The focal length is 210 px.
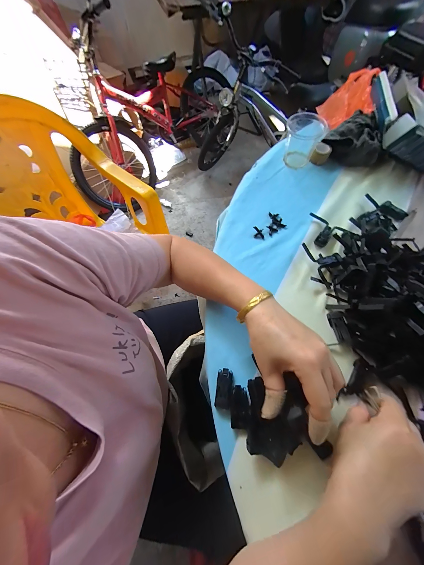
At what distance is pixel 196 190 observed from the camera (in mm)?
1566

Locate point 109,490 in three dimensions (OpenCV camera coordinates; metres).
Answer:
(-0.091, 0.184, 0.188)

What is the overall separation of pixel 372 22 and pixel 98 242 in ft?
7.741

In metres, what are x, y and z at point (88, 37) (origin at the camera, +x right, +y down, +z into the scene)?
(-0.678, -1.353, 1.171)

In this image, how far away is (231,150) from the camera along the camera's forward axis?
1772 millimetres

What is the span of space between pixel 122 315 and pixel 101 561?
217mm

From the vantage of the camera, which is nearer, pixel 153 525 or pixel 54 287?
pixel 54 287

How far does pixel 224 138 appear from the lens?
1.490 meters

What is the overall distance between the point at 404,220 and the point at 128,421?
0.550m

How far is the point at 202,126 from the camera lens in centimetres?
167.3

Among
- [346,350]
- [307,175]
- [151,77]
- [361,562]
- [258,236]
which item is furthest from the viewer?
[151,77]

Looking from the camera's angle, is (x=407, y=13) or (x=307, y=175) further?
(x=407, y=13)

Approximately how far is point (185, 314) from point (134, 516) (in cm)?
41.4

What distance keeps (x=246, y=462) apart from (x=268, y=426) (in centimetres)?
5.7

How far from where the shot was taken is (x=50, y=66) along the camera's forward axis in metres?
1.347

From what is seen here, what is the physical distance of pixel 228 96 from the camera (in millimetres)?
1151

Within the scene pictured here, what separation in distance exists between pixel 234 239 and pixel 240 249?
0.023 metres

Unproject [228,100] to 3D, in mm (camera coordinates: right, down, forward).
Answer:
(90, -1005, 1173)

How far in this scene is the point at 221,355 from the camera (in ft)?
1.012

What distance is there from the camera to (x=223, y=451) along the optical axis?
0.869 ft

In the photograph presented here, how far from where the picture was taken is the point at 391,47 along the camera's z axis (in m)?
1.242

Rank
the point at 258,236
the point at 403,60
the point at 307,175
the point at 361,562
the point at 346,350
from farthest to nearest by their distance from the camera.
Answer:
the point at 403,60 > the point at 307,175 > the point at 258,236 > the point at 346,350 > the point at 361,562

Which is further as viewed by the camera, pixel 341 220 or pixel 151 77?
pixel 151 77
